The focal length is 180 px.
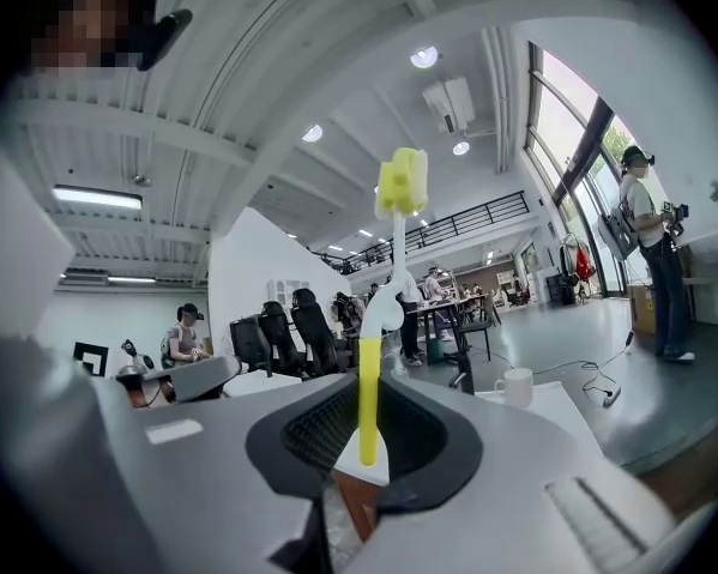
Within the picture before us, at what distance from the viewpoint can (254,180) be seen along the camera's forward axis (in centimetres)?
154.5

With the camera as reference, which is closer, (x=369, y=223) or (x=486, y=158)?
(x=486, y=158)

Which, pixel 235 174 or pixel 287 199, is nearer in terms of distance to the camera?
pixel 235 174

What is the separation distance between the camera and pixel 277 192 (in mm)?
6027

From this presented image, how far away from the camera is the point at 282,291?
367.5 cm

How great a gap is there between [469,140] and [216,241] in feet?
22.133

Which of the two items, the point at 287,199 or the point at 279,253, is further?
the point at 287,199

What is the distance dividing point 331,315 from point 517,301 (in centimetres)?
649.0

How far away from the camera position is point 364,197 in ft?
24.248

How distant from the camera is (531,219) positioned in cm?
378.6

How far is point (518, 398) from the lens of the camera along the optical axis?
1.131 feet

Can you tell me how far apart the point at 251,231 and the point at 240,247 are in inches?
19.91

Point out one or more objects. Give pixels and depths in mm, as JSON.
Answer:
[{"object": "brush handle", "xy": [369, 394], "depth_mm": 103}, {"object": "white cup", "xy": [516, 387], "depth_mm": 352}]

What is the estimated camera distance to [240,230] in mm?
3220

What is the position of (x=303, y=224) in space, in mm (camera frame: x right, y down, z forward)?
(-2720, -3046, 8446)

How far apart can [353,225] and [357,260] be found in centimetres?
169.3

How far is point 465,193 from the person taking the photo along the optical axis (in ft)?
16.690

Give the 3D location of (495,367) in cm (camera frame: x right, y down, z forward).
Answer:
(140.6, 84.3, 149.5)
